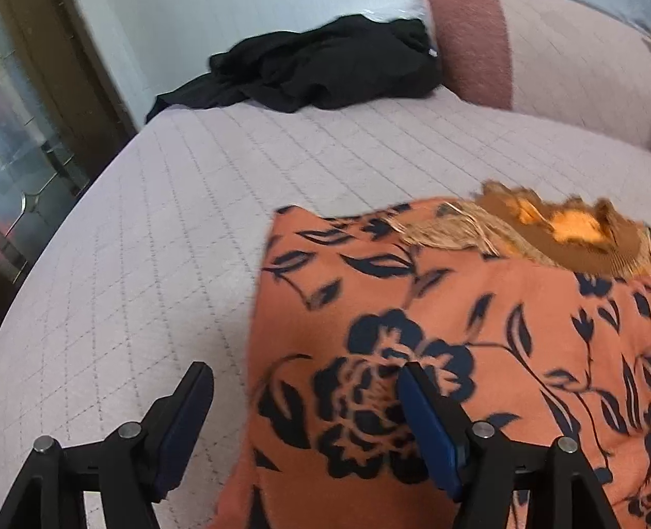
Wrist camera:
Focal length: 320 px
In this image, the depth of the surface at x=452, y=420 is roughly 3.0 inches.
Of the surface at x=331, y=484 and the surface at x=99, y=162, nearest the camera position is the surface at x=331, y=484.
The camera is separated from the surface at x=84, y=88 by 22.6 inches.
